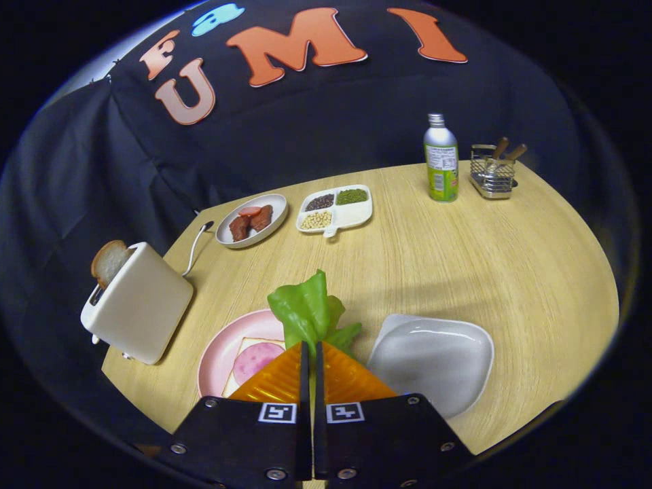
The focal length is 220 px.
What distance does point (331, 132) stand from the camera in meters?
0.607

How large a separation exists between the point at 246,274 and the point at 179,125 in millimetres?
825

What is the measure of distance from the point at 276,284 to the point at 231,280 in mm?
113

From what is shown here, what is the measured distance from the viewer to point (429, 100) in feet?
1.483

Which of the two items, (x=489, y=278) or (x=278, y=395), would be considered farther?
(x=489, y=278)

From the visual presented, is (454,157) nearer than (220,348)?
No

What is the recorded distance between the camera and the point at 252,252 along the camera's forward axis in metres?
0.457

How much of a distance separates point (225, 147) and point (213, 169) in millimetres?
150

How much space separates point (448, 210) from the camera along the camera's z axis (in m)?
0.370

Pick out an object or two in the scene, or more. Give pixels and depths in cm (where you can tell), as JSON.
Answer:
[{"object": "cream toaster", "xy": [140, 301], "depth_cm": 26.5}, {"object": "white tray", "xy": [437, 356], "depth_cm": 19.1}, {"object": "wire basket", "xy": [492, 170]}, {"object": "green bottle", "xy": [441, 159], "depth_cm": 33.1}, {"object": "leafy greens", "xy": [310, 311], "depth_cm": 15.6}, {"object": "bread slice", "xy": [246, 343], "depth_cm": 24.5}]

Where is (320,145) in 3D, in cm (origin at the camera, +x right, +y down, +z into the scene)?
(-1.5, -36.7, 65.2)

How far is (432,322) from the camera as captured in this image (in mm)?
219

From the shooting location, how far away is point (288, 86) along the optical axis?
498mm

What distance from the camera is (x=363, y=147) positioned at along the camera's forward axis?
0.627m

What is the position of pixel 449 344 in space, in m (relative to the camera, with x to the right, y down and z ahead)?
(0.138, 0.124, 0.195)

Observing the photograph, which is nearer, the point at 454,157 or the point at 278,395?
the point at 278,395

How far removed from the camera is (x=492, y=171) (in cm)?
32.1

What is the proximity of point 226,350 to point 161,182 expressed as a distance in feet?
3.412
